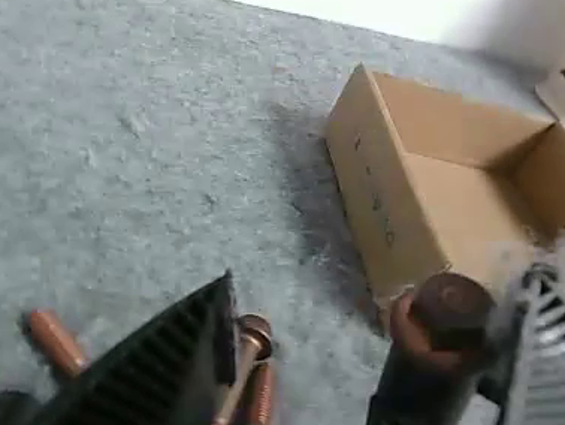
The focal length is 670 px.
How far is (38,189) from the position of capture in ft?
0.923

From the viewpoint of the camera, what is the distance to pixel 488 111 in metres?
0.409

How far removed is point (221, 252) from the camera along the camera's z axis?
0.972 feet

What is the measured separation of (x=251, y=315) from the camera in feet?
0.852

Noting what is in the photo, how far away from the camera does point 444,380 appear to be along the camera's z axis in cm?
12.3

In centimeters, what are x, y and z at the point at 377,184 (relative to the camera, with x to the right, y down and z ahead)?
(4.6, -1.3, 32.7)

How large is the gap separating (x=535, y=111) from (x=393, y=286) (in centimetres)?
33.6

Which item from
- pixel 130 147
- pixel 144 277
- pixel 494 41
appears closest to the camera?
pixel 144 277

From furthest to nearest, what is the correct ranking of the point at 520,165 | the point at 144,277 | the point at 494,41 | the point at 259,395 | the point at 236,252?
the point at 494,41, the point at 520,165, the point at 236,252, the point at 144,277, the point at 259,395

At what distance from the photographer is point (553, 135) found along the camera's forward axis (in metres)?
0.428

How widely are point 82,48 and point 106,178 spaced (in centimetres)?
10.8

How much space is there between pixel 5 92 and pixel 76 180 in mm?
65

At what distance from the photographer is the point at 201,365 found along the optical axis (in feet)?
0.364

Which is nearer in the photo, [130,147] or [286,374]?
[286,374]

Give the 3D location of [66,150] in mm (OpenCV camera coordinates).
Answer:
(-99, -28, 306)

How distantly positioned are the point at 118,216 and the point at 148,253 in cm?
2.3

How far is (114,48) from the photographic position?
38.4 cm

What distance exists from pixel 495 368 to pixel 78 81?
0.937 feet

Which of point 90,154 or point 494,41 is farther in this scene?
point 494,41

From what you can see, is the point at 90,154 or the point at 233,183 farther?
the point at 233,183

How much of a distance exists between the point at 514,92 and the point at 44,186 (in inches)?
16.91

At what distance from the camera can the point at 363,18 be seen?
54.5 centimetres

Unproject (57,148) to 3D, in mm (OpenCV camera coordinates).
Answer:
(-102, -29, 304)
